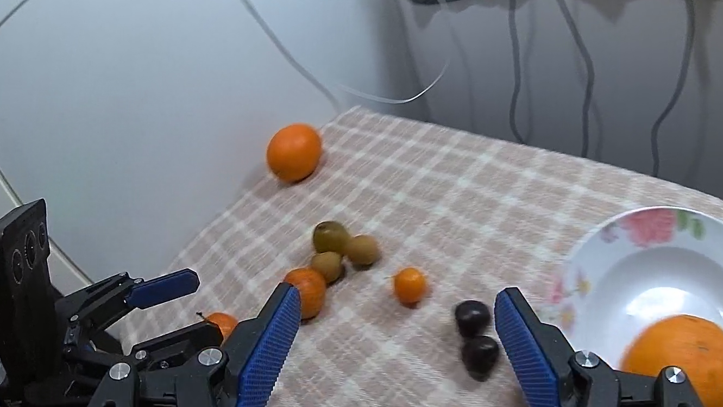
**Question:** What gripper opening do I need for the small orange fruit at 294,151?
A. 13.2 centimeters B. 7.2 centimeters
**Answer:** B

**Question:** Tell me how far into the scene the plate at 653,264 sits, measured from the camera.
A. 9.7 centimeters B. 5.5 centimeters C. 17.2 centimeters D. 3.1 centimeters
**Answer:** C

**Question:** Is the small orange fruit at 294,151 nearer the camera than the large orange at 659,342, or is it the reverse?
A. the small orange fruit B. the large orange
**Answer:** B

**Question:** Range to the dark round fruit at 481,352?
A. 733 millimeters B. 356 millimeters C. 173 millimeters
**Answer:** C

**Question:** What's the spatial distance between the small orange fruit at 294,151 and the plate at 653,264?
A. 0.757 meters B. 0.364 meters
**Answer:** B

